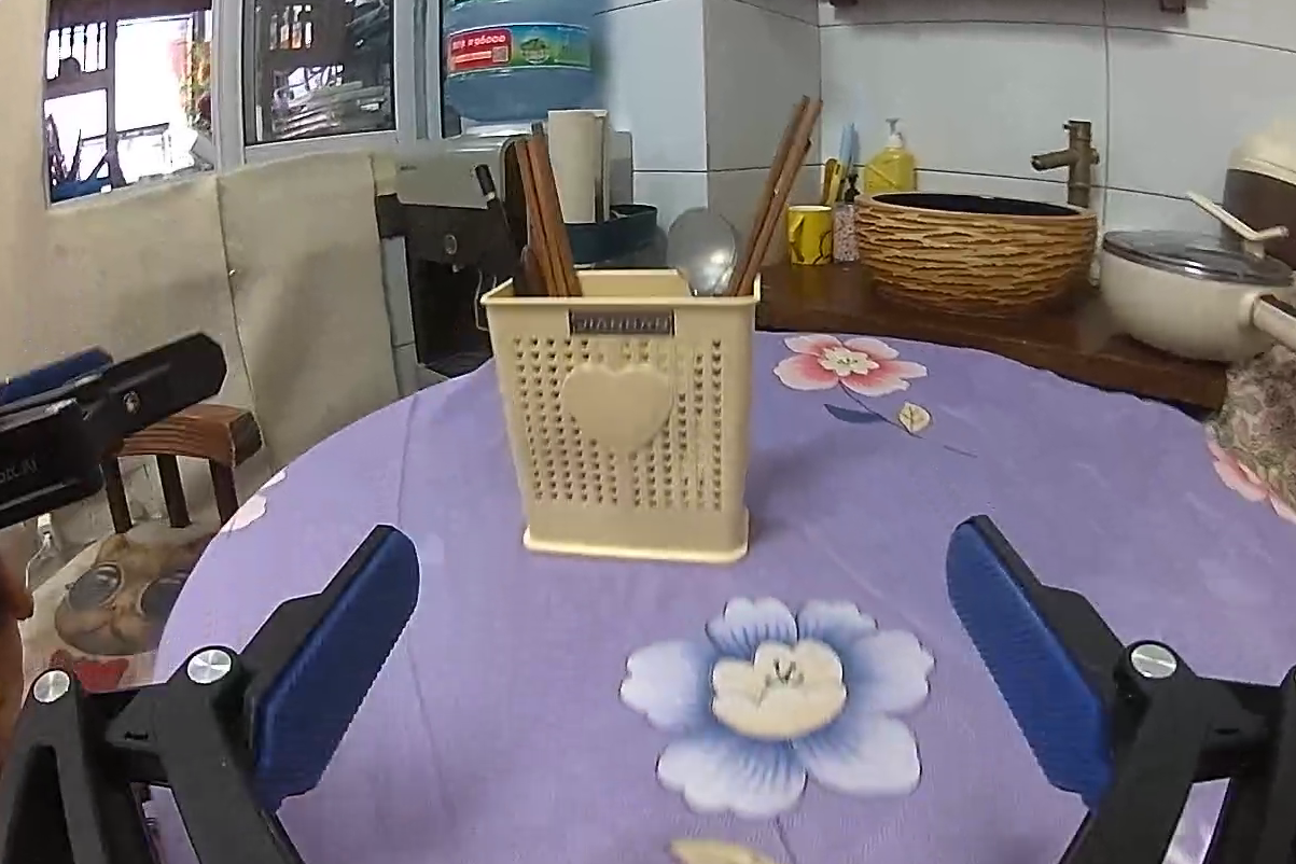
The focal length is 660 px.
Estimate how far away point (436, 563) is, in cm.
35.5
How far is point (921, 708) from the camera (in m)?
0.241
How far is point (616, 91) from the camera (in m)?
1.110
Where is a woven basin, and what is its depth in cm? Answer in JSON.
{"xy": [975, 255], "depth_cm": 78.9}
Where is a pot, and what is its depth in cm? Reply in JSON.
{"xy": [1190, 294], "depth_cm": 58.6}
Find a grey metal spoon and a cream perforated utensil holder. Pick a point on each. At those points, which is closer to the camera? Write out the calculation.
Grey metal spoon: at (706, 240), depth ≈ 36.8 cm
Cream perforated utensil holder: at (622, 381), depth ≈ 33.2 cm
Compare the depths: 33.2 < 36.8
Answer: cream perforated utensil holder
